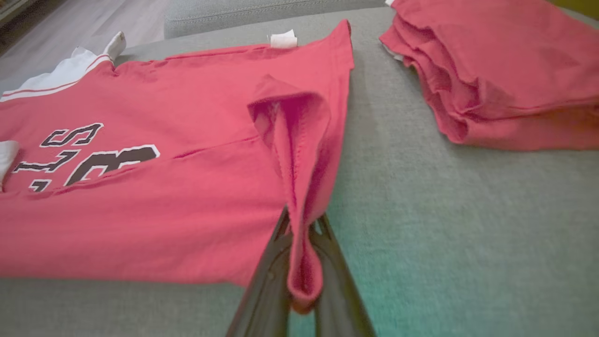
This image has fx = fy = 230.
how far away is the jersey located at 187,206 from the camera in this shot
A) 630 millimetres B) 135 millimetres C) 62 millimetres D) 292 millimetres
B)

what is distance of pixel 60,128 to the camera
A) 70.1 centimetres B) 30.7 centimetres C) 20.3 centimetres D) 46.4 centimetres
C)

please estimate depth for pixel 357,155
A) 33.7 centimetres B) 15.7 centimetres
B)

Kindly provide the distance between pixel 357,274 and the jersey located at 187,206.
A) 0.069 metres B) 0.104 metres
B)

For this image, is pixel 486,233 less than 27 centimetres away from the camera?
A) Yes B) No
A)

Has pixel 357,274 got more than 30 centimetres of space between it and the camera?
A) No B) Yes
A)

